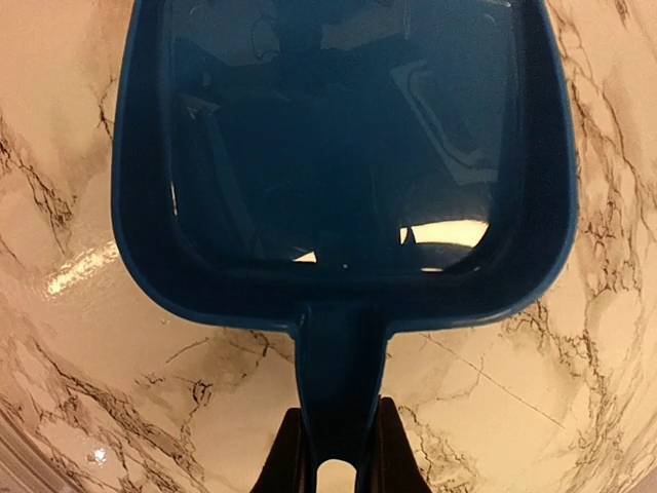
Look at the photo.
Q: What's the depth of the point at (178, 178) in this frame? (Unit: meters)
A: I'd estimate 0.10 m.
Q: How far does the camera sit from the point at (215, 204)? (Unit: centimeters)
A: That's 10 cm.
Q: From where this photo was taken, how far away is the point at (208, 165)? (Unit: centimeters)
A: Somewhere near 10 cm.
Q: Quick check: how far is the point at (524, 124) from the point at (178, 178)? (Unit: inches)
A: It comes to 4 in.
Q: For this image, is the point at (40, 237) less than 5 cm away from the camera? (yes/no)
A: No.
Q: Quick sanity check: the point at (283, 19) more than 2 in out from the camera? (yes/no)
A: Yes.
